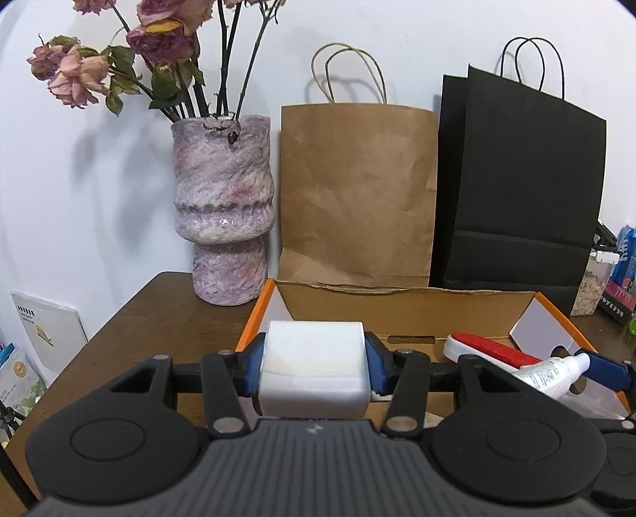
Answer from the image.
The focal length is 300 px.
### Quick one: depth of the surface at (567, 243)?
Approx. 300 mm.

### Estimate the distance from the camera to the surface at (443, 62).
Approx. 324 mm.

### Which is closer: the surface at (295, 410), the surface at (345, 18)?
The surface at (295, 410).

